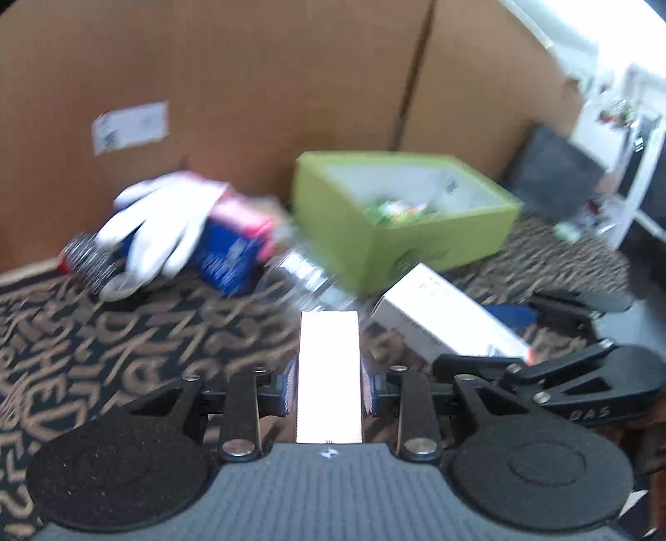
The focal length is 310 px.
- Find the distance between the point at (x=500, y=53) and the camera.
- around 0.408 metres
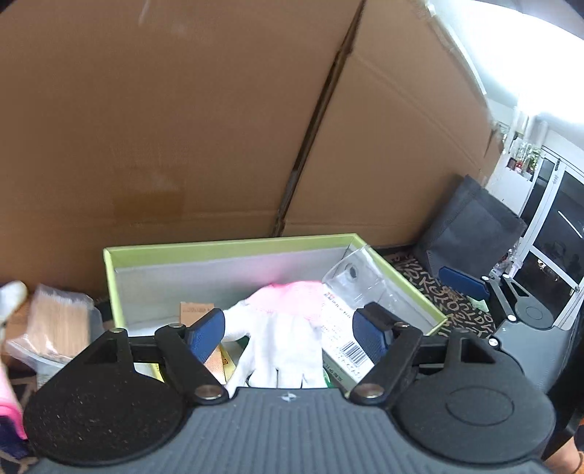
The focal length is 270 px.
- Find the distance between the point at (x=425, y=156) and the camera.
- around 0.444 metres
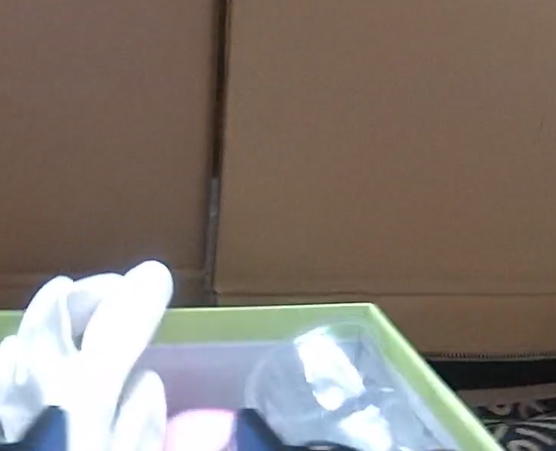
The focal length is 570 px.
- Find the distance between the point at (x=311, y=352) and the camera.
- around 0.273 metres
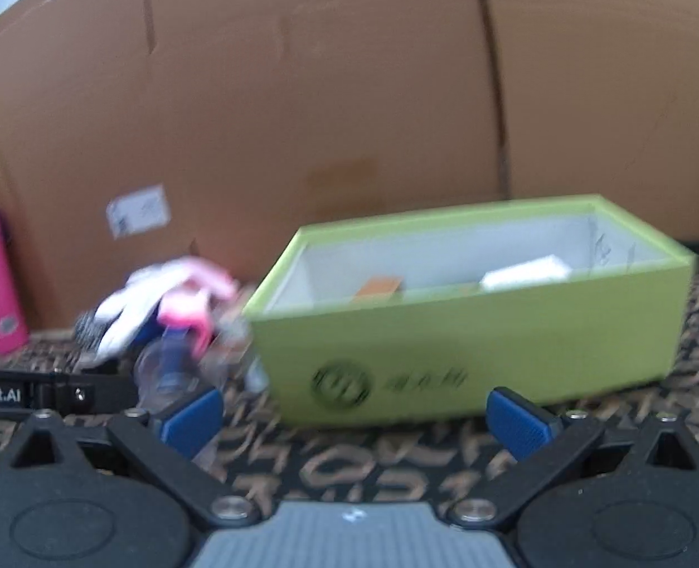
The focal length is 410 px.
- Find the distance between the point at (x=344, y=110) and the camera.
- around 0.377 metres
